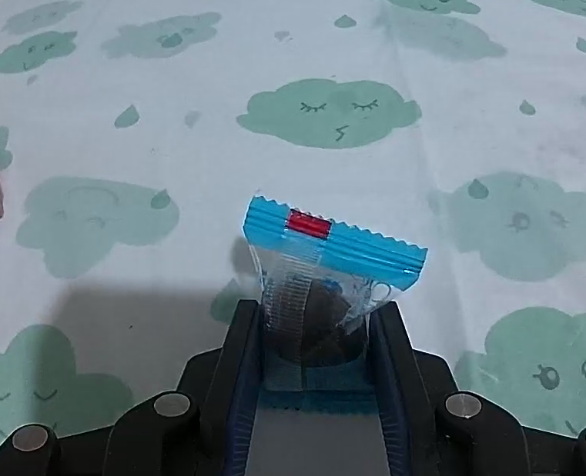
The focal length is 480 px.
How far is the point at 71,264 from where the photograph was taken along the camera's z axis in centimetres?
15.2

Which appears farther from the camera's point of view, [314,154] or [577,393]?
[314,154]

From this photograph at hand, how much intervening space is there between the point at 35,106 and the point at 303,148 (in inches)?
5.60

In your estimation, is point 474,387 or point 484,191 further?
point 484,191

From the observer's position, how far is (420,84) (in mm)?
192

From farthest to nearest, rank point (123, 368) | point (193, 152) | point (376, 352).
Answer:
point (193, 152) → point (123, 368) → point (376, 352)

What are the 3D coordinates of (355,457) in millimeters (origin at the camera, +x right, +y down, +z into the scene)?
(15, 56, 111)

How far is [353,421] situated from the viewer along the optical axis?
0.117m

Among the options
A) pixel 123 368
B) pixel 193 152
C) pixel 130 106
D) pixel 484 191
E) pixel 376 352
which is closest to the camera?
pixel 376 352

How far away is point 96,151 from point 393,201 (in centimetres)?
12.1

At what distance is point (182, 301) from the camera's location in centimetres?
14.1

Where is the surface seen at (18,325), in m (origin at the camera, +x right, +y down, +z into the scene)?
(-0.092, 0.031, 0.139)

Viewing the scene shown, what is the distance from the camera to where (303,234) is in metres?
0.111

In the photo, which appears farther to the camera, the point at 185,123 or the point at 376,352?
the point at 185,123

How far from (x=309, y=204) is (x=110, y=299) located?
7.3cm

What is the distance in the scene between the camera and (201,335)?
134 millimetres

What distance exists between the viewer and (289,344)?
0.111m

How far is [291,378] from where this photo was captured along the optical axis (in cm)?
11.3

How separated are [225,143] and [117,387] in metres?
0.099

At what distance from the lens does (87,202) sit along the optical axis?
167 millimetres

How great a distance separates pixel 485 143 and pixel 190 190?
112mm

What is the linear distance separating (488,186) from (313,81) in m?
0.088

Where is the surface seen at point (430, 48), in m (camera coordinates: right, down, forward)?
(0.066, -0.091, 0.209)
